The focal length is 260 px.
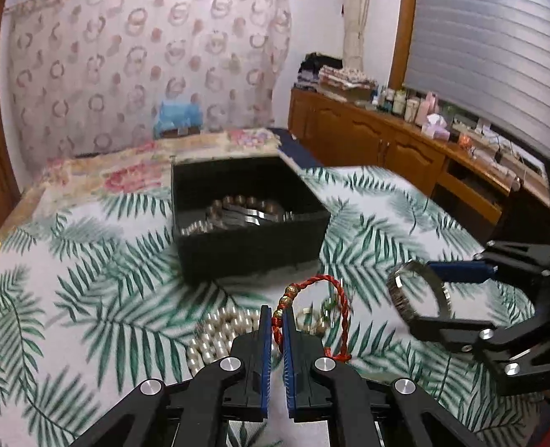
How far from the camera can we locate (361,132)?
1.509 meters

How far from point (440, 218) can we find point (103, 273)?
1.508ft

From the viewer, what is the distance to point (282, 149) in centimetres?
131.8

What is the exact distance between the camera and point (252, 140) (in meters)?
1.365

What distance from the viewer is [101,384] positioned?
4.89 inches

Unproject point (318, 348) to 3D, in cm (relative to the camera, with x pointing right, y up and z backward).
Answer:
(1.6, -4.5, -8.5)

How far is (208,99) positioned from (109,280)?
2.000 meters

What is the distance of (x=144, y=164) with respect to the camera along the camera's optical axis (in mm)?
1063

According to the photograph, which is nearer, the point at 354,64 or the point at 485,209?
the point at 485,209

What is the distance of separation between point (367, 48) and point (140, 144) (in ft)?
6.603

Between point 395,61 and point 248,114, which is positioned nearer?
point 395,61

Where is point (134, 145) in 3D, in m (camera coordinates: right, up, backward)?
(-1.118, 0.653, -1.777)

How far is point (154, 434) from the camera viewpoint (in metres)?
0.046

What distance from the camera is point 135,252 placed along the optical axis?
233 millimetres

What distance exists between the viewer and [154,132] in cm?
177.4

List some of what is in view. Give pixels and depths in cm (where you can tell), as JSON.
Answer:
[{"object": "red cord bracelet", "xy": [336, 300]}, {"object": "black box", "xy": [248, 250], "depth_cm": 20.7}]

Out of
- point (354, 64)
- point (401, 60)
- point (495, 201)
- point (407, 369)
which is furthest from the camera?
point (354, 64)

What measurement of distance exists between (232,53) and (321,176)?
73.44 inches
